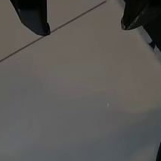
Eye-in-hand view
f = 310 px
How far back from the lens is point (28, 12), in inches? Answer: It's roughly 3.4 inches from the lens.
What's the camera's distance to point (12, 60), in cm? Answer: Close to 66.0 centimetres.
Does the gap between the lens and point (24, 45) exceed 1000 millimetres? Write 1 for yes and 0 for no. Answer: 0
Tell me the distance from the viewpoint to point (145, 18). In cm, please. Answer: 9.7 centimetres from the camera.
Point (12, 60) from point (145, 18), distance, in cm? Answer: Roughly 58.8 centimetres.
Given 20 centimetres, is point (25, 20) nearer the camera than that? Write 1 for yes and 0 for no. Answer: 1
